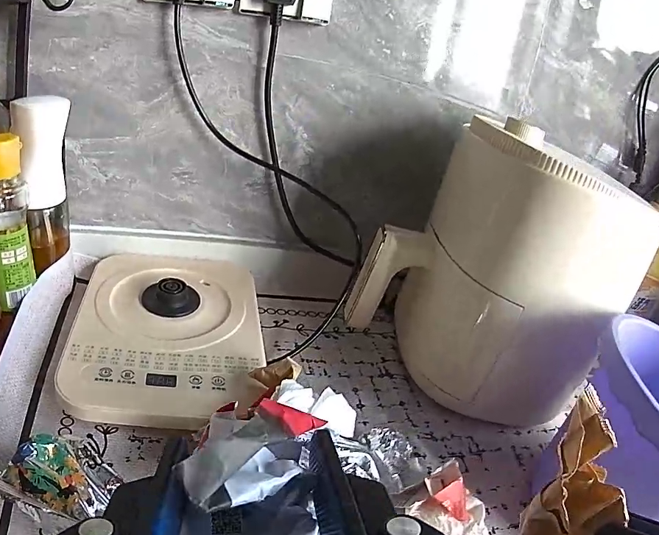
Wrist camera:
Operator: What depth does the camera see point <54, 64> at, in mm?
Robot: The depth is 354 mm.
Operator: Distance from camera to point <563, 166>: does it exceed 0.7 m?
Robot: no
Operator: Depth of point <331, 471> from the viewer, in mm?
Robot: 92 mm from the camera.
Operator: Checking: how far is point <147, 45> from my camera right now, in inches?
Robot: Maybe 14.8 in.
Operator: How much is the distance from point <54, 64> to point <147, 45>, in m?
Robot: Approximately 0.096 m.
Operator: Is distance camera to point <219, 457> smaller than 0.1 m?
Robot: yes
